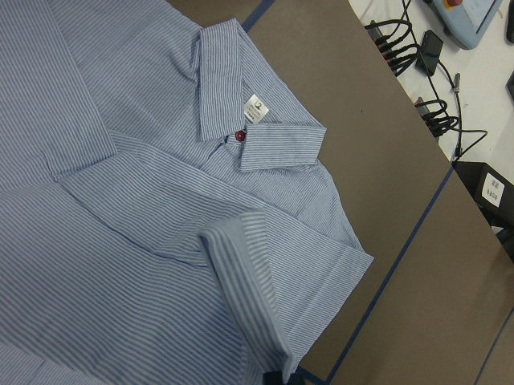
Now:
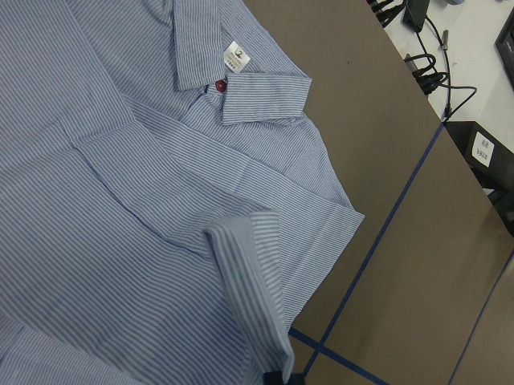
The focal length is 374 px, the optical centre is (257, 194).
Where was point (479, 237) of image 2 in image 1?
[487, 278]
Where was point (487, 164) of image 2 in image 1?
[497, 204]
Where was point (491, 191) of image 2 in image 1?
[500, 229]
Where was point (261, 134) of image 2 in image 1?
[276, 180]
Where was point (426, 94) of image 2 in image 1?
[436, 137]
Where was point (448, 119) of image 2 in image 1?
[459, 159]
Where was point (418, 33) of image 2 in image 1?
[430, 77]
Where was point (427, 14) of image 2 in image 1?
[440, 58]
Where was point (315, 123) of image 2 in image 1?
[328, 169]
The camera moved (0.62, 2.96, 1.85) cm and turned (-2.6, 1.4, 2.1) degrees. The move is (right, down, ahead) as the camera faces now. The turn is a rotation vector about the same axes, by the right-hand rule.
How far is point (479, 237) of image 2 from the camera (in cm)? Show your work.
In image 1: (487, 278)
Lens distortion: small
Without the rotation = (487, 278) rotated by (2.6, -1.4, -2.1) degrees = (475, 251)
Parallax in y = 251 - 237 = 14 px
Pixels from centre = 251 - 194 = 57 px
Depth = (focal length · move down - pixels from centre · move ahead) / parallax = (374 · 2.96 - 57 · 1.85) / 14 = (1107.04 - 105.45) / 14 = 1001.59 / 14 = 71.5 cm
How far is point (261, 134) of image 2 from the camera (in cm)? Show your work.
In image 1: (276, 180)
Lens distortion: small
Without the rotation = (276, 180) rotated by (2.6, -1.4, -2.1) degrees = (266, 162)
Parallax in y = 162 - 134 = 28 px
Pixels from centre = 162 - 194 = -32 px
Depth = (focal length · move down - pixels from centre · move ahead) / parallax = (374 · 2.96 - (-32) · 1.85) / 28 = (1107.04 - (-59.2)) / 28 = 1166.24 / 28 = 41.7 cm
